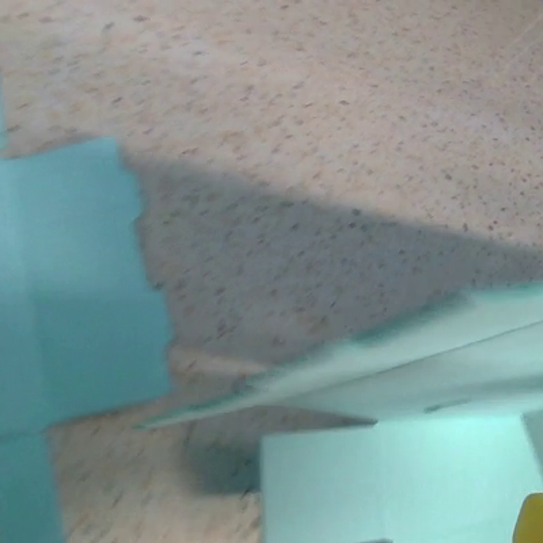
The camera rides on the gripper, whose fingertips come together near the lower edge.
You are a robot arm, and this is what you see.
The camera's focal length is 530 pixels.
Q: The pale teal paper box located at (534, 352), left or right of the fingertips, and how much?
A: right 5.8 cm
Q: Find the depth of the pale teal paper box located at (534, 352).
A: around 10.9 cm
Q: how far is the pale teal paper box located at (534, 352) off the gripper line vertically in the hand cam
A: up 1.8 cm
